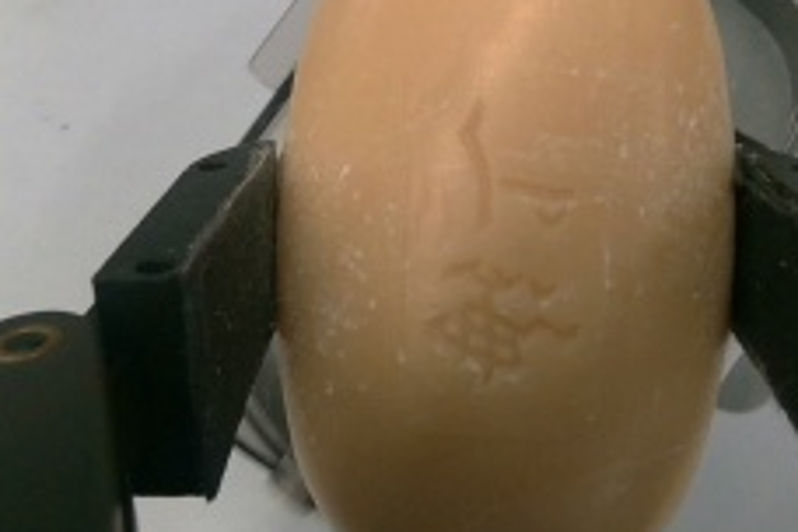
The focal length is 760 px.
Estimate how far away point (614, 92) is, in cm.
8.5
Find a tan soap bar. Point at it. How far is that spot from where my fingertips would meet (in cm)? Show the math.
Where the fingertips would meet: pixel (485, 184), depth ≈ 10.8 cm
Tan soap bar: pixel (505, 229), depth ≈ 8.1 cm
Ahead = object depth − fingertip depth = 8.1 − 10.8 = -2.7 cm
Right of the fingertips ≈ 0.1 cm
Down from the fingertips ≈ 0.6 cm
Straight-line distance = √(ahead² + right² + down²) = √((-2.7)² + 0.1² + 0.6²) = 2.8 cm
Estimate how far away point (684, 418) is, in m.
0.091
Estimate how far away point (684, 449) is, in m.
0.092
